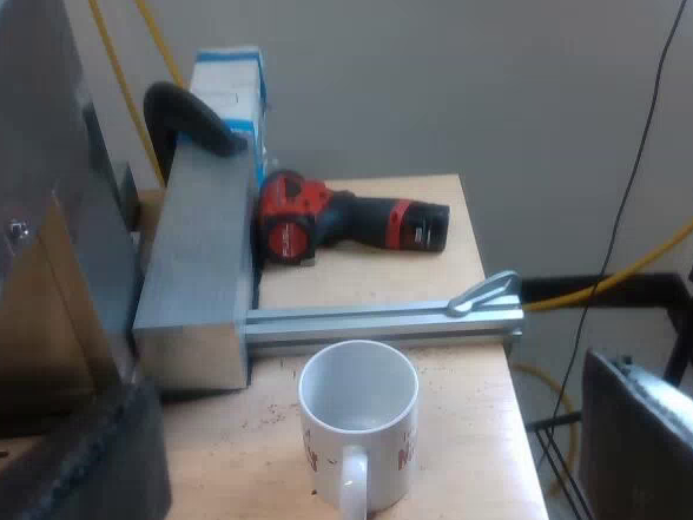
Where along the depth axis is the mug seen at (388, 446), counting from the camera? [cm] Approx. 45.7cm
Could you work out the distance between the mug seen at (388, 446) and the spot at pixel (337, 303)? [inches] Approx. 8.8in
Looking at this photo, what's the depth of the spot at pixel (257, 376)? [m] Approx. 0.601m
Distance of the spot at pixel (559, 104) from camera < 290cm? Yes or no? Yes
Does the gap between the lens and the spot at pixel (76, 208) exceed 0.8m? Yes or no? No
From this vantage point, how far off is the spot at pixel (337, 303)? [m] Approx. 0.662m
